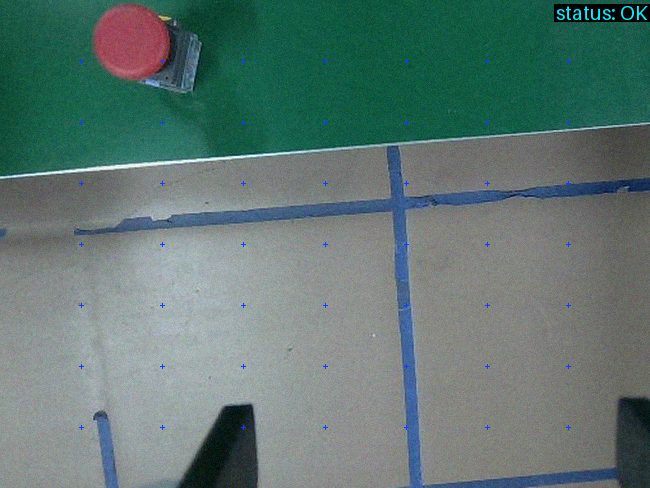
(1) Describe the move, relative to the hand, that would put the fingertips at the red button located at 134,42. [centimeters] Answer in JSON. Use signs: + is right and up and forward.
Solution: {"right_cm": -14.6, "up_cm": 12.3, "forward_cm": 16.6}
